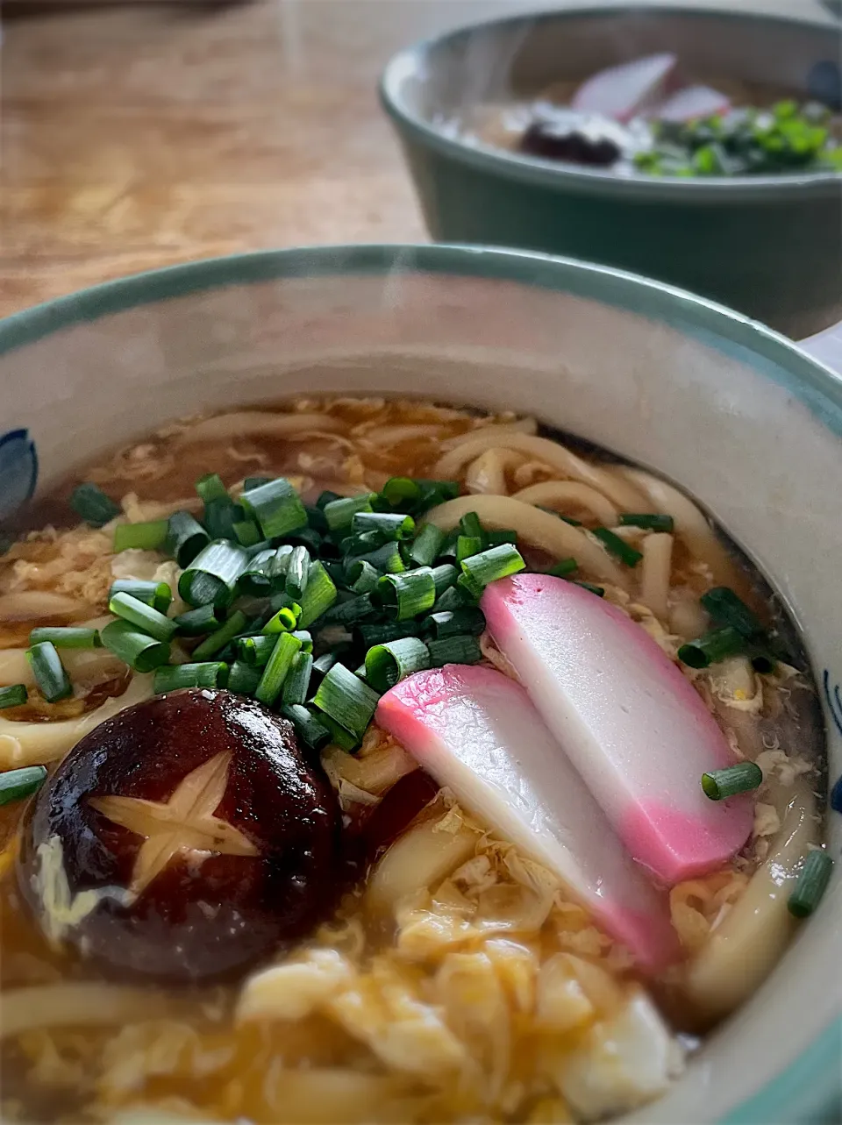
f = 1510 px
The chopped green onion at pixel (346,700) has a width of 0.8 cm.
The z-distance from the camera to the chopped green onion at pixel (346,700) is 23.0 cm.
